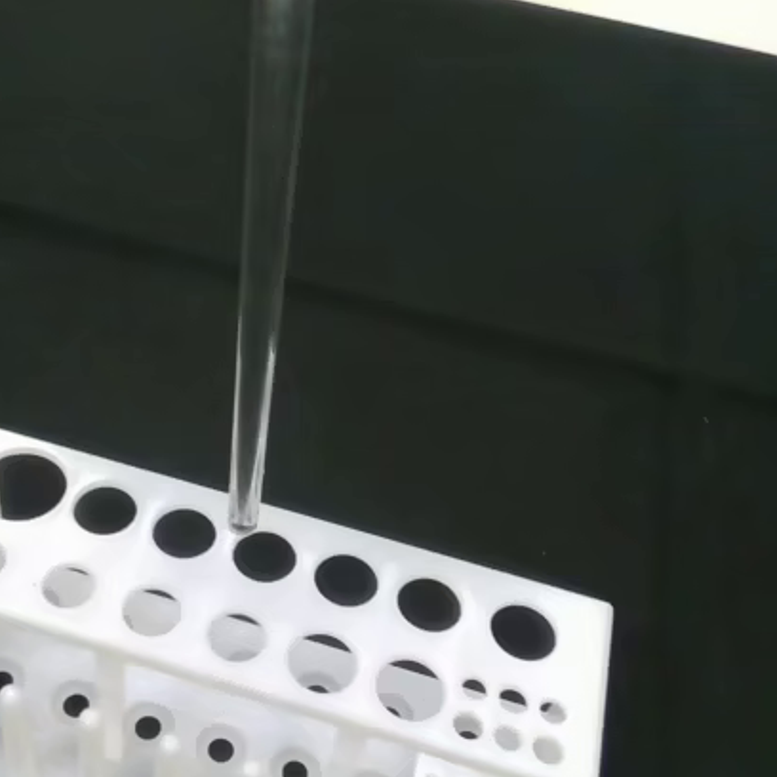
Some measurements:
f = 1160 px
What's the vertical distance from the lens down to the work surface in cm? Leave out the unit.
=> 42
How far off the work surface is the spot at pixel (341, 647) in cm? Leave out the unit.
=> 8
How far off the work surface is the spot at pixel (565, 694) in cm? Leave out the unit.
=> 9
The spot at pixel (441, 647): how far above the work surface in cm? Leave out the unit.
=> 9
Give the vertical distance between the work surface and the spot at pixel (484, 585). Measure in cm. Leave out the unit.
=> 9
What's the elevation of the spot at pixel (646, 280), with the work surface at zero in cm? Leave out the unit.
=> 0
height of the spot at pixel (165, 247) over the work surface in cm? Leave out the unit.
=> 0
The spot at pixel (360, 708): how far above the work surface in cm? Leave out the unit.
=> 9
